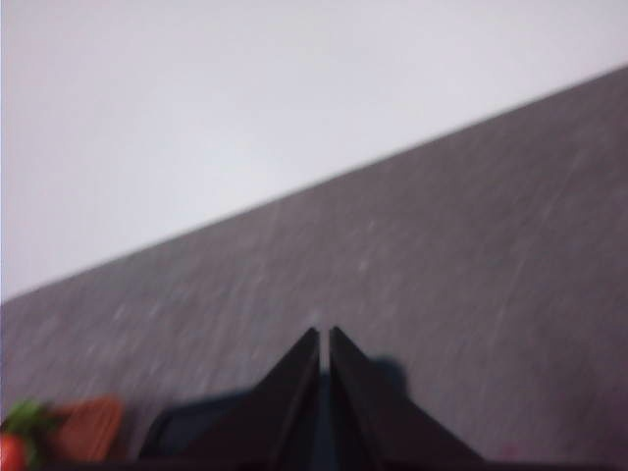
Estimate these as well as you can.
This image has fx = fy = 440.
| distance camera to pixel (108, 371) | 58.9cm |
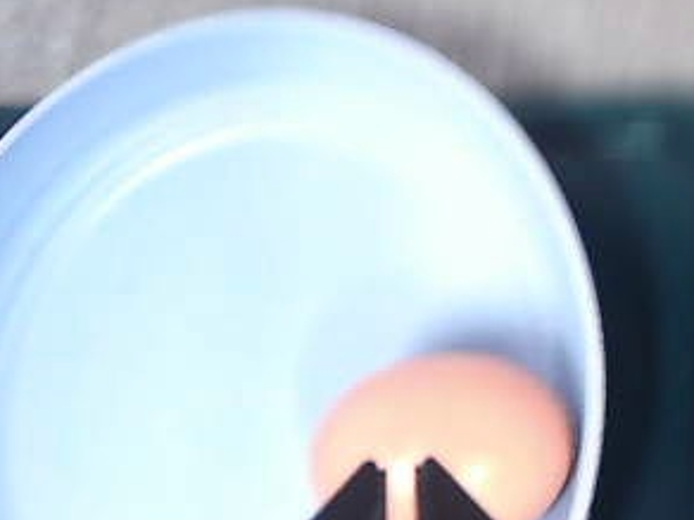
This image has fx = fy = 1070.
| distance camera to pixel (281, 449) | 28.4cm |
